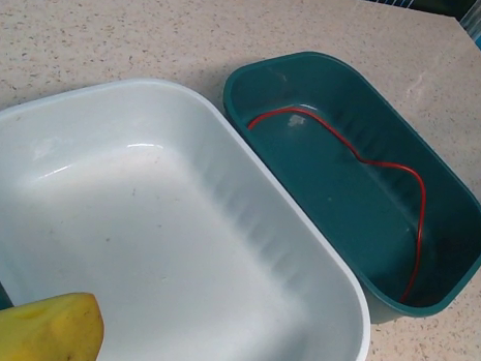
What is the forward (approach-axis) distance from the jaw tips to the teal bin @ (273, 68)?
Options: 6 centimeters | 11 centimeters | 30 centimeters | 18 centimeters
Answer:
30 centimeters
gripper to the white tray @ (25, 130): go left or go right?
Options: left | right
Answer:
left
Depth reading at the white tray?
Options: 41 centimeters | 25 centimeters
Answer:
25 centimeters
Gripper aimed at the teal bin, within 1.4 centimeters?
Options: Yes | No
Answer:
No
